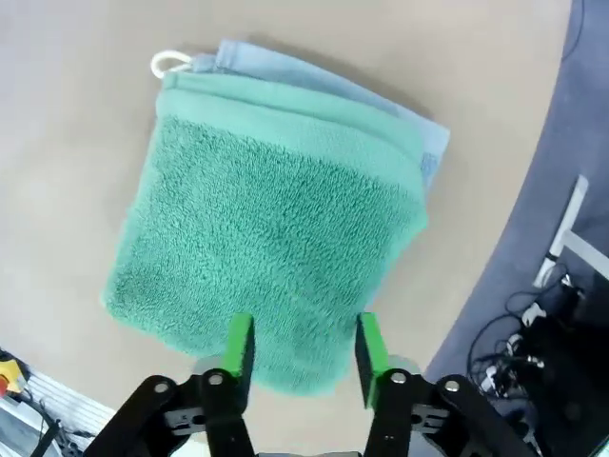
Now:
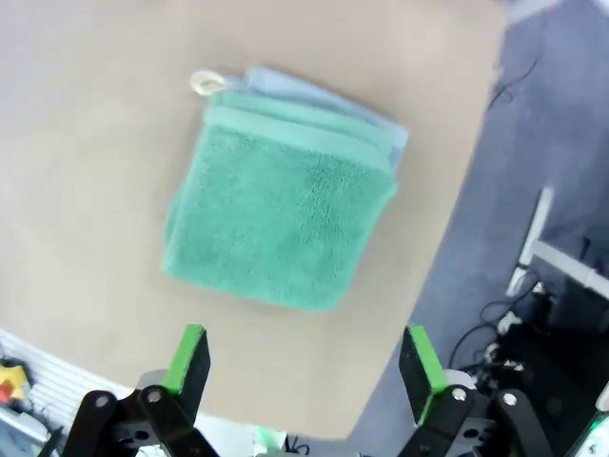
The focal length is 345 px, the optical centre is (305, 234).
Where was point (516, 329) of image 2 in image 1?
[540, 322]
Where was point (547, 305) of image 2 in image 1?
[574, 299]
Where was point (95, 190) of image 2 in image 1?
[49, 199]
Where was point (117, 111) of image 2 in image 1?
[63, 103]
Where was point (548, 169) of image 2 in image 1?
[585, 156]
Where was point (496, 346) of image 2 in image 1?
[518, 337]
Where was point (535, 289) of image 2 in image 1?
[563, 282]
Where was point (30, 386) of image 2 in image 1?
[26, 378]
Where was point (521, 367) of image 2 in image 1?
[543, 363]
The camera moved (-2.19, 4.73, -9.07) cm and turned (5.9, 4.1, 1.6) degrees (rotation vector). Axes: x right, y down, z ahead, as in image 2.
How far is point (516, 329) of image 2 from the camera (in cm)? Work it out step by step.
In image 1: (540, 322)
Lens distortion: too large to triangulate
Depth ~ 132.8 cm
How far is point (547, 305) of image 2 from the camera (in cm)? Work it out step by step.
In image 1: (574, 299)
Lens distortion: too large to triangulate
Depth ~ 129.5 cm
